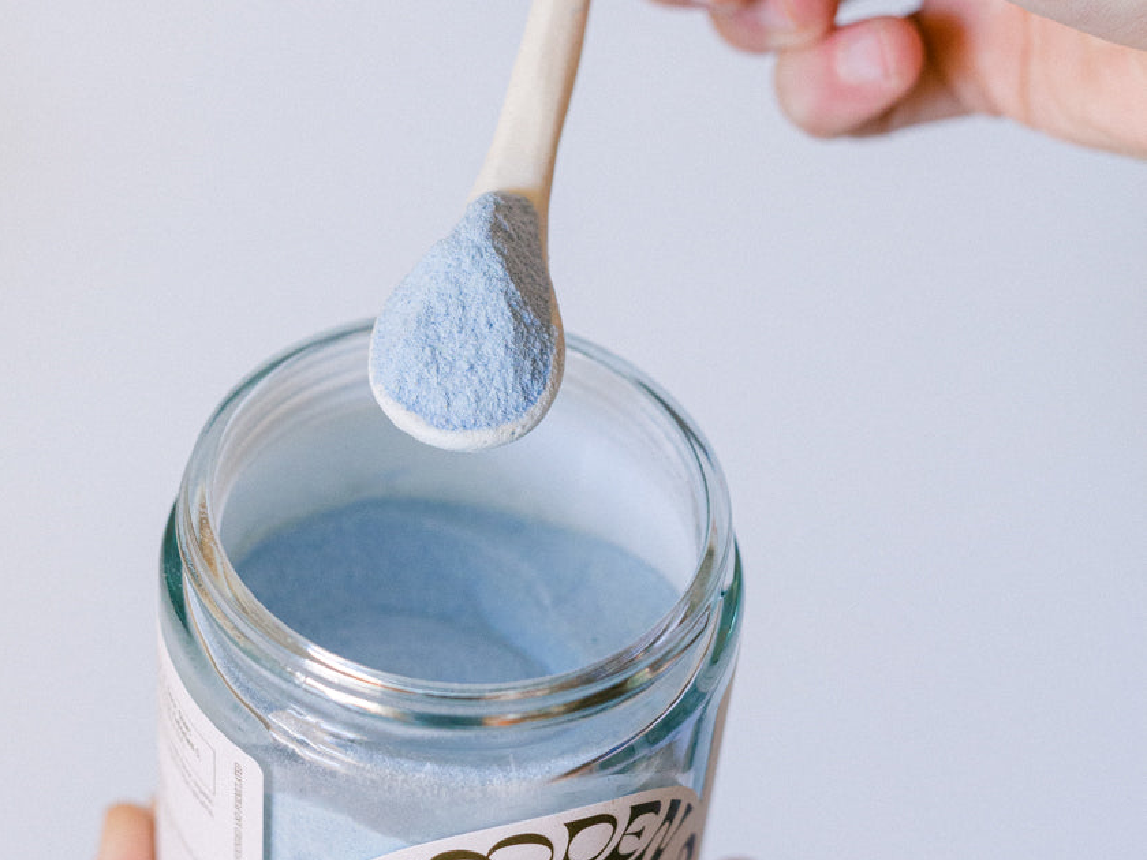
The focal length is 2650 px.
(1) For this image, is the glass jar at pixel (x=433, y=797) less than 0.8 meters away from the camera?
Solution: yes
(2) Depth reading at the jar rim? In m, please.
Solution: 0.338
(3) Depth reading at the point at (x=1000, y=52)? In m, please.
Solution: 0.491
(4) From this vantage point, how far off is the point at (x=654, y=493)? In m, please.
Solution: 0.392
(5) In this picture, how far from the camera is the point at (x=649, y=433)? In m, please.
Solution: 0.391
